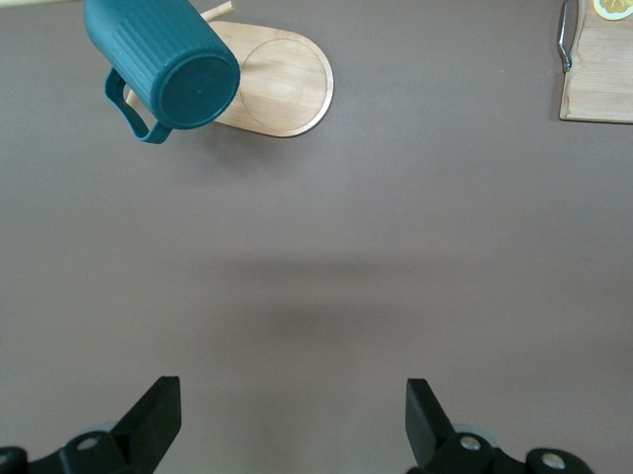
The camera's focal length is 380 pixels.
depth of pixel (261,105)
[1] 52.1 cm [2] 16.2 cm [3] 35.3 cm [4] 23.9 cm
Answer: [1]
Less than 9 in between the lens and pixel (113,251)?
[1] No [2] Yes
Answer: [1]
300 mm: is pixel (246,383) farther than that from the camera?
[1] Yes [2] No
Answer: [1]
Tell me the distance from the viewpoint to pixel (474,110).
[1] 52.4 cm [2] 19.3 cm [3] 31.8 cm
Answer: [1]
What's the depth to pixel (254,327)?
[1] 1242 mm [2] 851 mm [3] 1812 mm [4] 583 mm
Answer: [4]
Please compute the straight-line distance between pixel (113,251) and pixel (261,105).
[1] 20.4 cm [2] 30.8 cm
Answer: [2]
